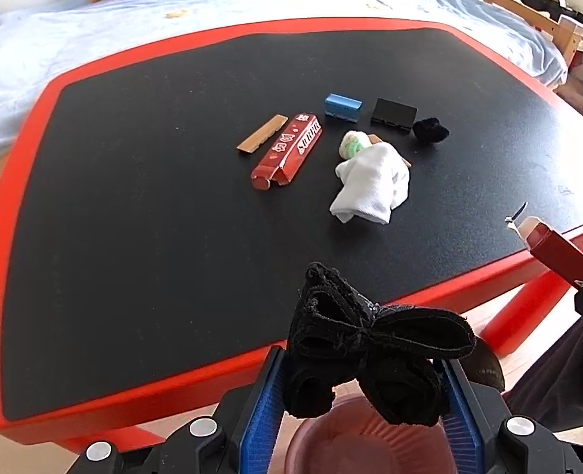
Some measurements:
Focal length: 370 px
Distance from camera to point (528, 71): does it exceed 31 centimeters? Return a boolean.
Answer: True
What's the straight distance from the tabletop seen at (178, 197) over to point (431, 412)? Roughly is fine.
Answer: 23 centimeters.
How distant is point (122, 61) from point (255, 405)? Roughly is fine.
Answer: 53 centimeters.
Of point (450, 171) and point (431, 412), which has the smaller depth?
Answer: Point (431, 412).
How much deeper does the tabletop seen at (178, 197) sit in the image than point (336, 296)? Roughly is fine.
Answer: 17 centimeters.
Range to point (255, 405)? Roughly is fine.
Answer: 9 centimeters.
